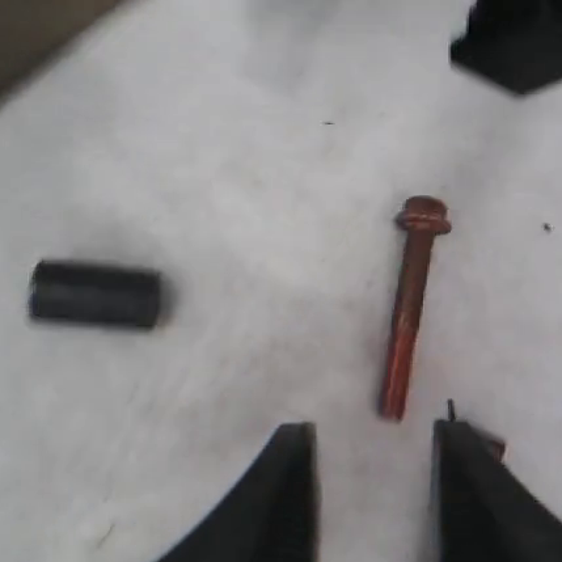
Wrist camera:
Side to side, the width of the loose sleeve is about 0.7 in.
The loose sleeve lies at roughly 7.5 in from the camera.
